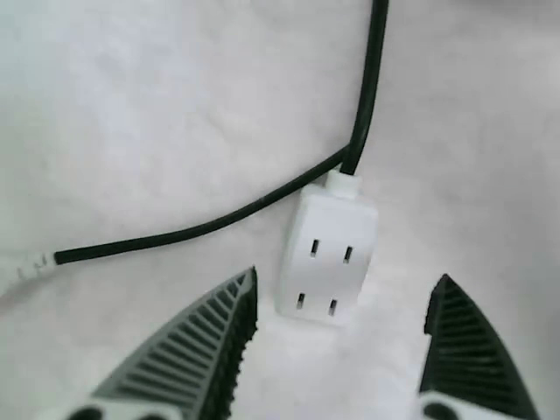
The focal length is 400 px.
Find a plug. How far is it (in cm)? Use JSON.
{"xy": [333, 235], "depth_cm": 14.4}
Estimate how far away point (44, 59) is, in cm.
12.8
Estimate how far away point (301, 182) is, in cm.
13.9
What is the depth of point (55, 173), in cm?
14.4
